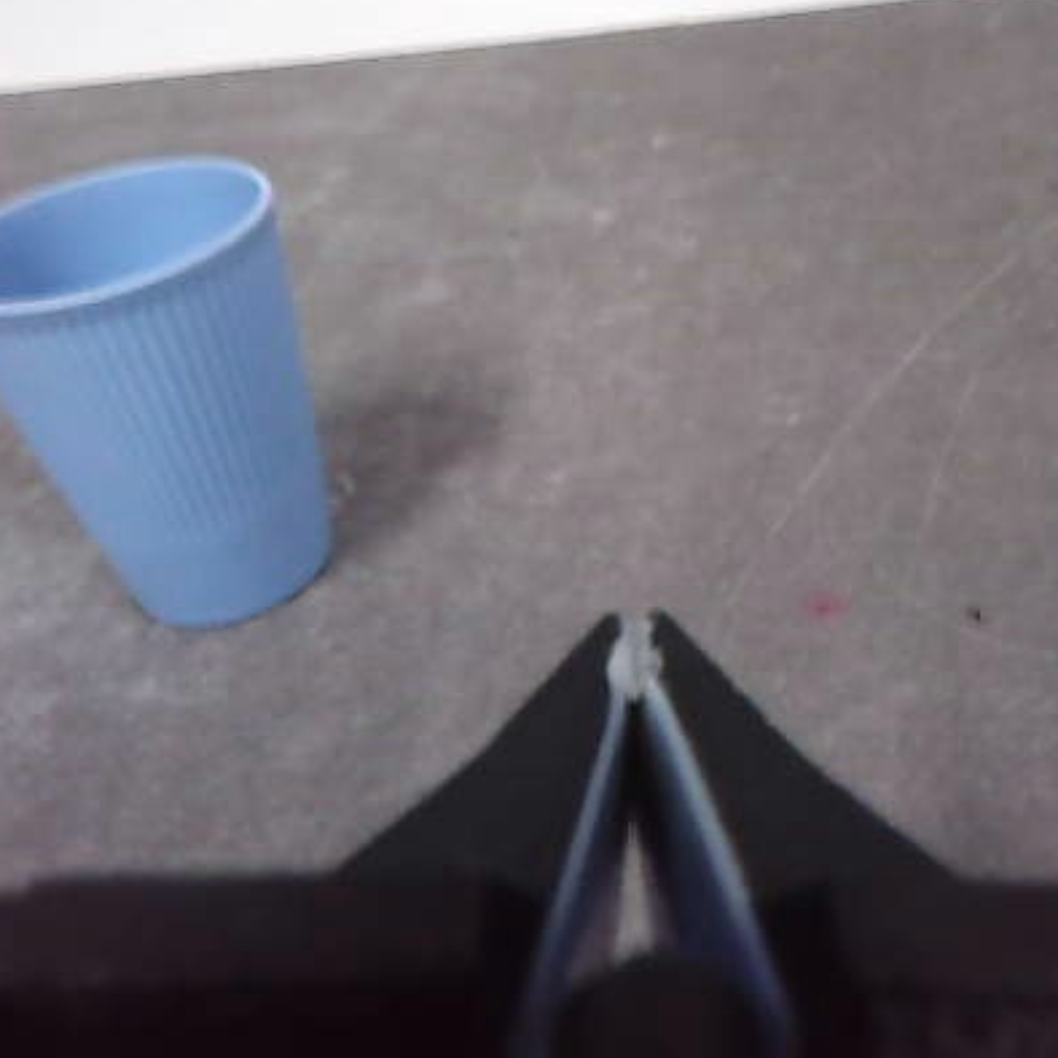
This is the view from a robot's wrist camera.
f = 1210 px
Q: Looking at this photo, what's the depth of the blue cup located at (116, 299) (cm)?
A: 26.7 cm
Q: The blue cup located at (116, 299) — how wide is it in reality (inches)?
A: 2.9 in
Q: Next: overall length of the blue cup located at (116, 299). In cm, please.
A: 12.3 cm
